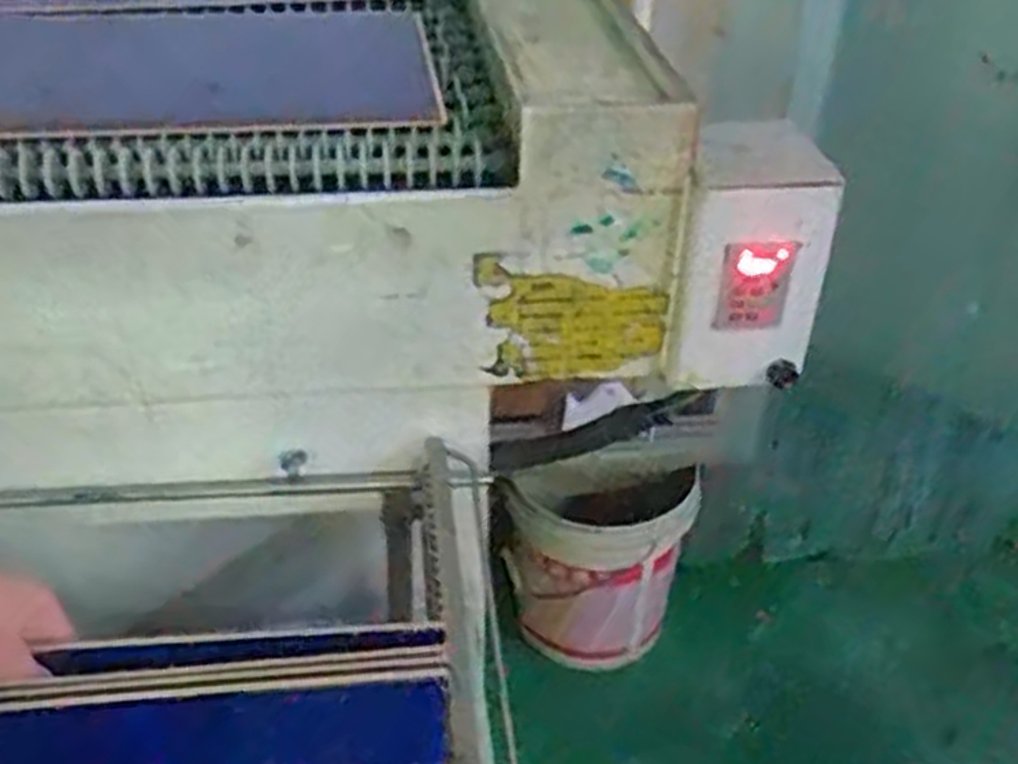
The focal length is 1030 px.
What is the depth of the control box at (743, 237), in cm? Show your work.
Edges: (777, 119), (738, 387)
Physical size: about 24.5 cm
Size in the image = sqrt((777 - 738)^2 + (387 - 119)^2) = 271 px
Distance = focal length * physical size / size in the image = 1030 * 24.5 / 271 = 93.1 cm
